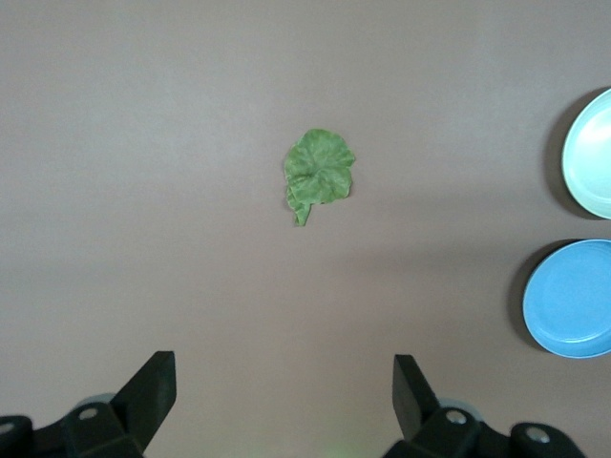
Give the depth of the spot at (578, 39) relative to the camera. Use mm.
525
Give me the range from the camera to the spot at (273, 366). Use mm.
629
Can you measure the spot at (239, 71) to the spot at (573, 267), in mm?
598
Estimate how far from the lens the spot at (10, 262) is. Use mm.
601
Does the spot at (308, 55) fall at a range of less than 1000 mm from the camera? True or false?
true
Estimate depth: the spot at (239, 71). Use mm.
540
Kindly provide the distance between the spot at (10, 262) and the spot at (308, 55). Use mm.
581
